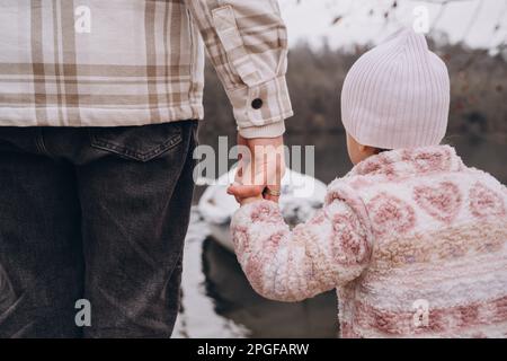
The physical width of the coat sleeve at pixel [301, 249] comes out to 0.12 meters.
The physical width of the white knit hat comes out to 0.18 meters.
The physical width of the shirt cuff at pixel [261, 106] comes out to 0.10 meters.
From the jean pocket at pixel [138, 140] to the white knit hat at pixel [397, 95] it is 0.43 meters.
